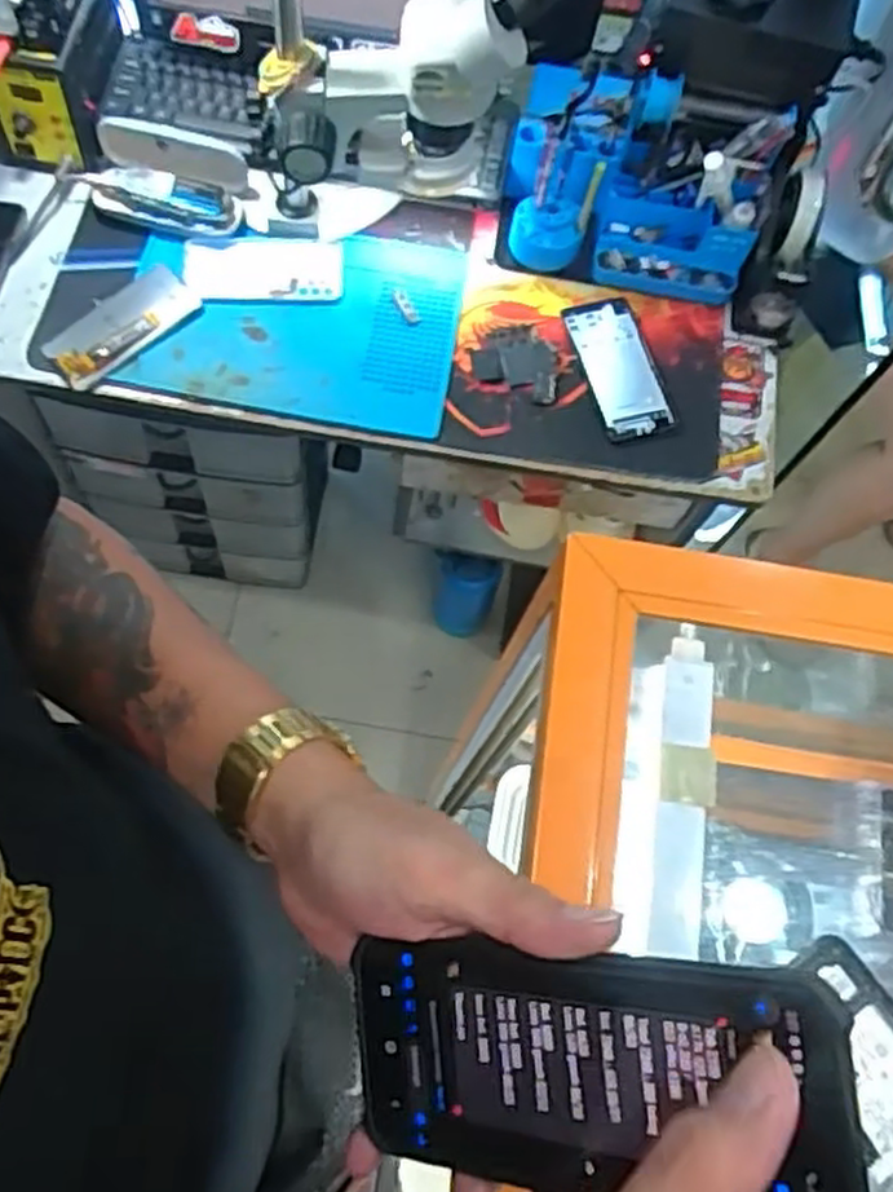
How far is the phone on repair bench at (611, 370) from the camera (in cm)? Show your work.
Edges: (592, 302), (645, 437)
Physical span ≈ 14.8 cm
Span in the image = √((645 − 592)² + (437 − 302)²) = 145 px
Focal length ≈ 930 px
Depth = focal length × physical span ÷ span in the image = 930 × 14.8 ÷ 145 = 94.9 cm
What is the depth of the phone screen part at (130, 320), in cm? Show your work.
Edges: (57, 374), (184, 283)
Physical span ≈ 16.0 cm
Span in the image = √((184 − 57)² + (374 − 283)²) = 156 px
Depth = focal length × physical span ÷ span in the image = 930 × 16.0 ÷ 156 = 95.4 cm
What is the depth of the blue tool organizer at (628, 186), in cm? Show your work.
Edges: (506, 152), (776, 202)
Physical span ≈ 27.9 cm
Span in the image = √((776 − 506)² + (202 − 152)²) = 275 px
Depth = focal length × physical span ÷ span in the image = 930 × 27.9 ÷ 275 = 94.4 cm
